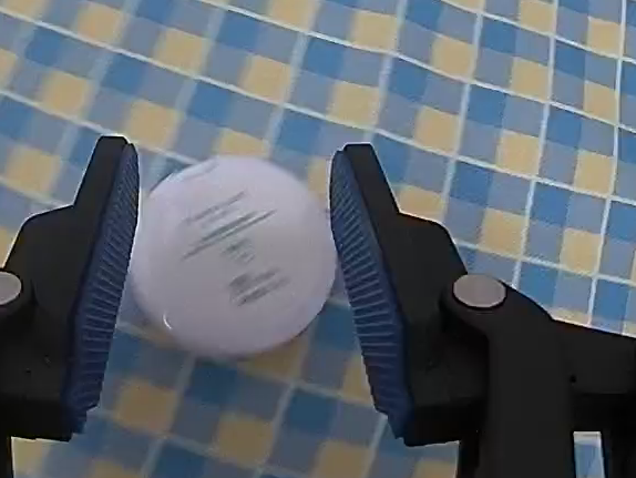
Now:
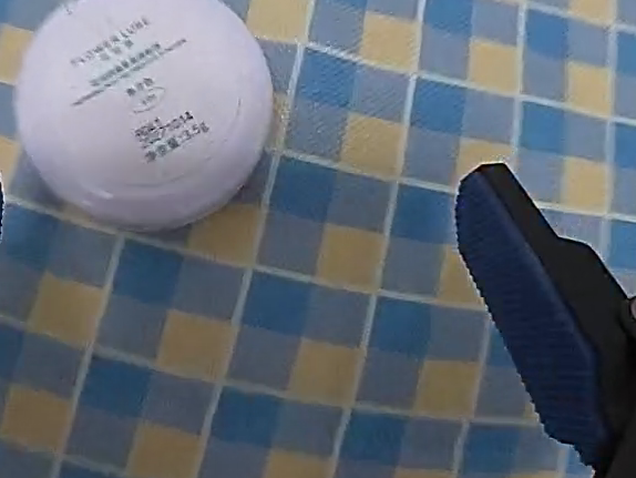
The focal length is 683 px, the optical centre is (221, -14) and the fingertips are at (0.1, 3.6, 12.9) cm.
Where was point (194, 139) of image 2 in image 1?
[275, 291]
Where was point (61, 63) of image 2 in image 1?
[176, 221]
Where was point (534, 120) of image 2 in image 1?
[530, 277]
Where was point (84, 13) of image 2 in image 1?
[196, 182]
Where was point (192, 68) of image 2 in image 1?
[278, 234]
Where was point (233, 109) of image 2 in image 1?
[308, 269]
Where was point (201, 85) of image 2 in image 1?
[284, 249]
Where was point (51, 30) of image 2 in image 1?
[167, 191]
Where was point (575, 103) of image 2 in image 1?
[568, 264]
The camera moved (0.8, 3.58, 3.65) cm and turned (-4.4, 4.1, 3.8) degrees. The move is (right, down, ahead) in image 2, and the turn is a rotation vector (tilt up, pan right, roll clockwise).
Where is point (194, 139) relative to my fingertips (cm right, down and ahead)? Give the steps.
Same point in image 1: (275, 291)
Lens distortion: too large to triangulate
Depth: about 13.5 cm
Right of the camera = (x - centre x) * depth / focal length = (194 - 221) * 13.5 / 683 = -0.5 cm
Down from the camera = (y - centre y) * depth / focal length = (139 - (-14)) * 13.5 / 683 = 3.0 cm
From the fingertips = (right, down, depth) - fingertips = (-0.5, 3.0, 13.5) - (0.1, 3.6, 12.9) = (-0.6, -0.6, 0.6) cm
Is that point where the fingertips would close? maybe
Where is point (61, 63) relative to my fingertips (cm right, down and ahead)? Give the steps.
Same point in image 1: (176, 221)
Lens distortion: too large to triangulate
Depth: about 13.9 cm
Right of the camera = (x - centre x) * depth / focal length = (61 - 221) * 13.9 / 683 = -3.3 cm
Down from the camera = (y - centre y) * depth / focal length = (63 - (-14)) * 13.9 / 683 = 1.6 cm
From the fingertips = (right, down, depth) - fingertips = (-3.3, 1.6, 13.9) - (0.1, 3.6, 12.9) = (-3.4, -2.0, 1.0) cm
Is that point where the fingertips would close? maybe
